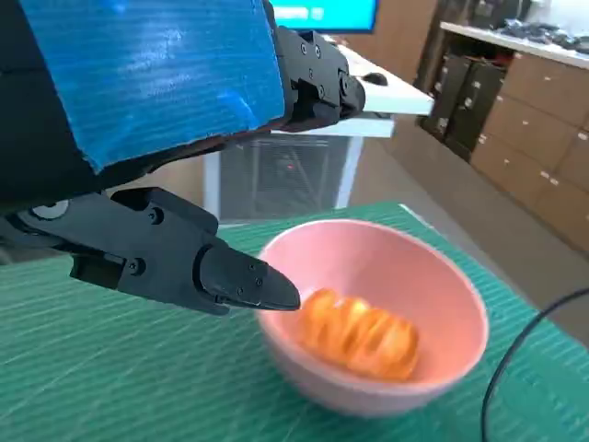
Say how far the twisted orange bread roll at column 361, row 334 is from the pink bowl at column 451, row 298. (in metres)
0.09 meters
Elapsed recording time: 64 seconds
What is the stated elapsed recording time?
The stated elapsed recording time is 64 seconds.
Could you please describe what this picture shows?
A black gripper, partly covered in blue tape, is positioned beside a pink bowl holding an orange, ridged, bread-like item on a green surface, with furniture in the background.
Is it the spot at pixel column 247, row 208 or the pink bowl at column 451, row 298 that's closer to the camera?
the pink bowl at column 451, row 298
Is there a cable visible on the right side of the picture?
Yes, there is.
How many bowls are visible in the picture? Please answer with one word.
One
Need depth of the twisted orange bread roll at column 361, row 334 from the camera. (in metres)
0.33 meters
